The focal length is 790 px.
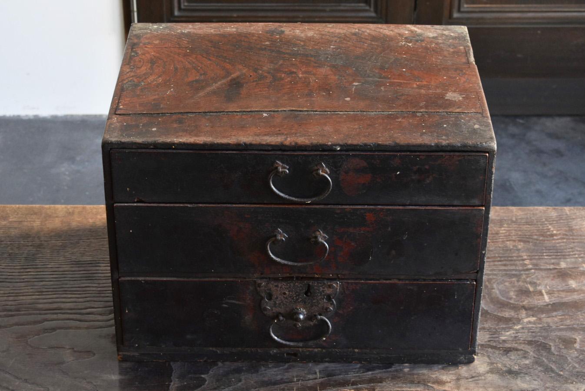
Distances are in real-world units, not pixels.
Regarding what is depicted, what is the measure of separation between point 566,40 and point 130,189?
224 cm

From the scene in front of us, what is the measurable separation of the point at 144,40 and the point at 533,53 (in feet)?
6.41

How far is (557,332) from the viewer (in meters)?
1.29

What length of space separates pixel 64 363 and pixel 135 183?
1.09ft

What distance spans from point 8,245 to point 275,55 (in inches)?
24.3

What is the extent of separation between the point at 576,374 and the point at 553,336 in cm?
9

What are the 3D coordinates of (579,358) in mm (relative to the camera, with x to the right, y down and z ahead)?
(445, 253, 1230)

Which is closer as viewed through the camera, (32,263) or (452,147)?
(452,147)

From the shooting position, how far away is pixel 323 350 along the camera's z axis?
1242mm

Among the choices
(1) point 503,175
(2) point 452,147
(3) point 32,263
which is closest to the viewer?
(2) point 452,147

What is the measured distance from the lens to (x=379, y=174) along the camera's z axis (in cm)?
109

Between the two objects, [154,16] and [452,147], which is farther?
[154,16]

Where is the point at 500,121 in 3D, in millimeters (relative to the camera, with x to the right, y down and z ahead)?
(793, -283, 3023)

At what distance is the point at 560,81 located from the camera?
9.77 ft

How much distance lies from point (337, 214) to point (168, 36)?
1.58 ft

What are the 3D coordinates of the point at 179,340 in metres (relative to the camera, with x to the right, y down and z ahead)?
(-0.18, 0.23, 1.23)

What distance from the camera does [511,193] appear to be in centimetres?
264

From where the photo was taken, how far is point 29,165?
2773 millimetres

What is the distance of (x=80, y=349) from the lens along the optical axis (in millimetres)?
1255

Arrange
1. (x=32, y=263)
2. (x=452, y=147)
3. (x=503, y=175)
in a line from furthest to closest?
1. (x=503, y=175)
2. (x=32, y=263)
3. (x=452, y=147)

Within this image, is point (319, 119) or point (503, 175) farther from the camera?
point (503, 175)

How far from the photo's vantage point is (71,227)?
5.03ft

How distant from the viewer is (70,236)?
4.95ft
